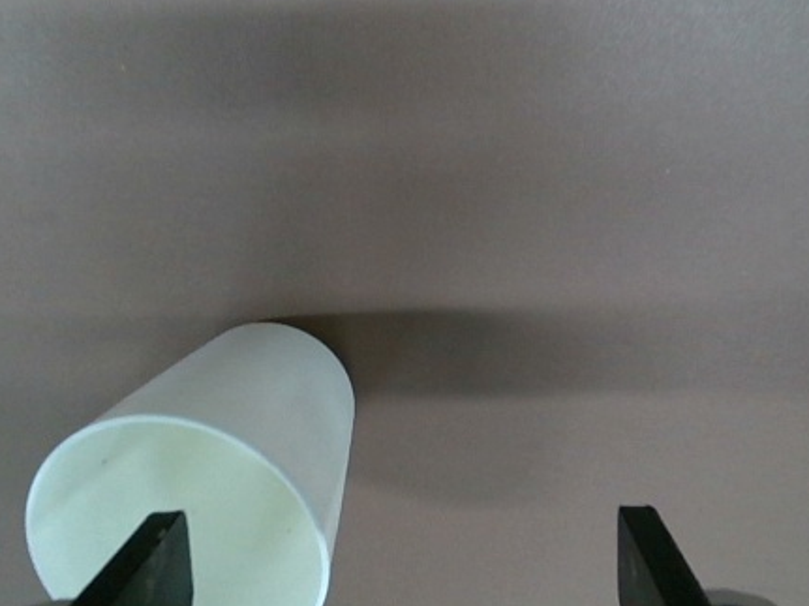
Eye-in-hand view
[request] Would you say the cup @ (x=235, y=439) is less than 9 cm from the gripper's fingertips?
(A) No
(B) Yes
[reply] B
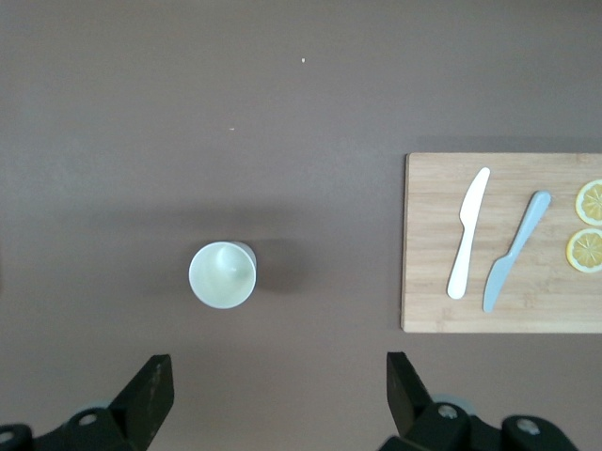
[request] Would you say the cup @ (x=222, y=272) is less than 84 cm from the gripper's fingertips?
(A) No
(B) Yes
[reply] B
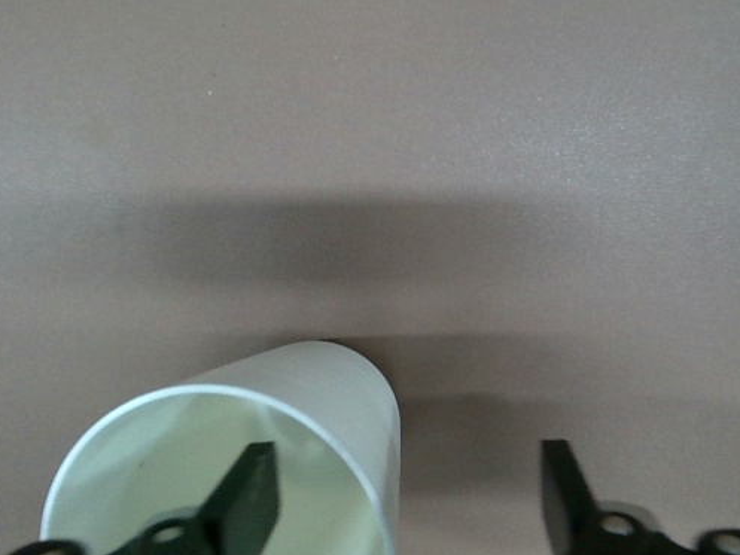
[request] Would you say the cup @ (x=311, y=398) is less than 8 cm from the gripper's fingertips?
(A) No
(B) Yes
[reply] B
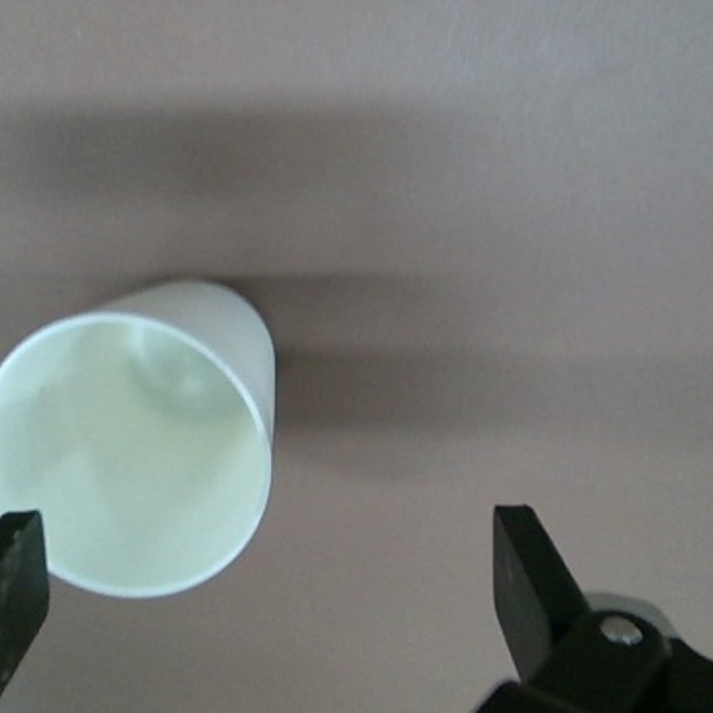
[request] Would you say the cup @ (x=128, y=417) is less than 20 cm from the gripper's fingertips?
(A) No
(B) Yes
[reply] B
